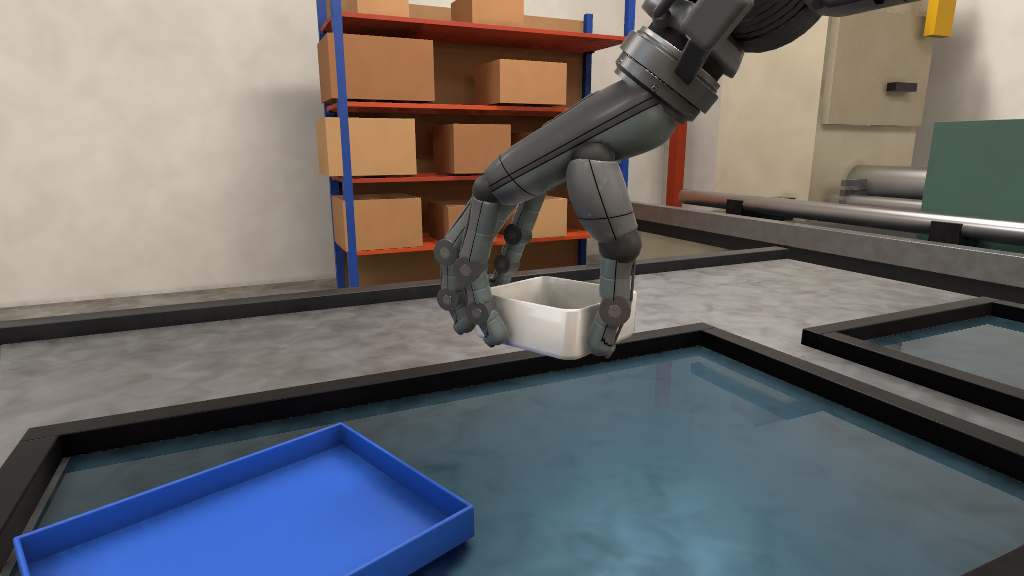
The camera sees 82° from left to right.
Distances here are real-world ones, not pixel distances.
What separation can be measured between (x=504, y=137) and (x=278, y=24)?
2.158m

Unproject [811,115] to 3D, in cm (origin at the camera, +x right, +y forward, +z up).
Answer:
(179.3, 354.8, 103.3)

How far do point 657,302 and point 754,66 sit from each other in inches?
128.88

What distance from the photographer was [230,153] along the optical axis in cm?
487.9

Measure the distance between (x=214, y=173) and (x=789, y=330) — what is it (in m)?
4.900

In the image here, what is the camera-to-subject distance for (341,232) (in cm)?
420.3

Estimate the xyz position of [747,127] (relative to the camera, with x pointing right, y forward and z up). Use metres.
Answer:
(1.588, 3.996, 1.082)

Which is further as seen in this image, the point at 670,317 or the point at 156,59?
the point at 156,59

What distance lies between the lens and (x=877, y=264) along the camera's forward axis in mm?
2424

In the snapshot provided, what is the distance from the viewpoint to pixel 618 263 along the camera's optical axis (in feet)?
1.193

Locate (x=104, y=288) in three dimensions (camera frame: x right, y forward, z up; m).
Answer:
(-3.238, 4.709, -0.004)

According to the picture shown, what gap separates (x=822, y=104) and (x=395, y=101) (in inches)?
107.82

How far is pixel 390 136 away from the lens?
4069 millimetres

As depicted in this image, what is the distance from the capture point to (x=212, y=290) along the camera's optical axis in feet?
16.372

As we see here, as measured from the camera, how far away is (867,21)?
3.453 m

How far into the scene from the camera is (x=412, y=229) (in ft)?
14.013

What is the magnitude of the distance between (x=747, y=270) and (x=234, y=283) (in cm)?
462.6

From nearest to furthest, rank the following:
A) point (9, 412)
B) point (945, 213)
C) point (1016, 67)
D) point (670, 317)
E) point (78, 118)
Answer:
point (9, 412) → point (670, 317) → point (945, 213) → point (1016, 67) → point (78, 118)

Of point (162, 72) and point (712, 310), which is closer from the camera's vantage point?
point (712, 310)

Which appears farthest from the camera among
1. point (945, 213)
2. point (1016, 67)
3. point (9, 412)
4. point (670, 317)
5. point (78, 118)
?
point (78, 118)

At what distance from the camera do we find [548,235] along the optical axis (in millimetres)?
4737

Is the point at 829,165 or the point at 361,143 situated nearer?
the point at 829,165

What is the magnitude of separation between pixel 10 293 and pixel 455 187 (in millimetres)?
3465
